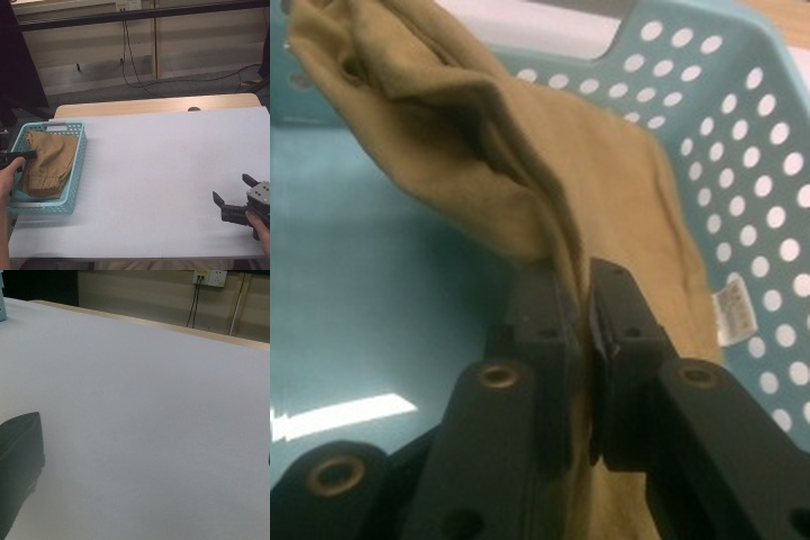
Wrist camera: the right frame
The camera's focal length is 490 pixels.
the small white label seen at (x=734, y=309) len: 2.9 cm
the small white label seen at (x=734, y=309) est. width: 1.6 cm
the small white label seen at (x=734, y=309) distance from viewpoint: 21.5 cm
